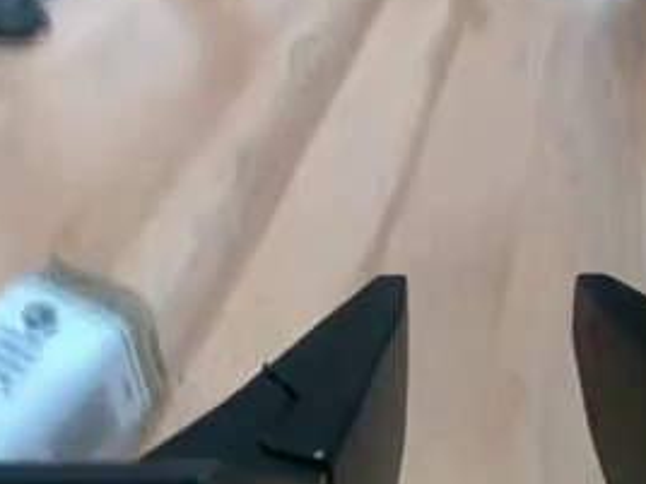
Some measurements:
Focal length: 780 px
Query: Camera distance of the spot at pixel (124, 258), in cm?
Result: Close to 29.9 cm.
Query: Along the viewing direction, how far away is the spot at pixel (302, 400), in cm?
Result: Roughly 7.0 cm from the viewpoint.
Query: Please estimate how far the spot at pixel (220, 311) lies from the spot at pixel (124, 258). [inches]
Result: 1.8 in
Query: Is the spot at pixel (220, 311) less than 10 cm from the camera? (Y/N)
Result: N
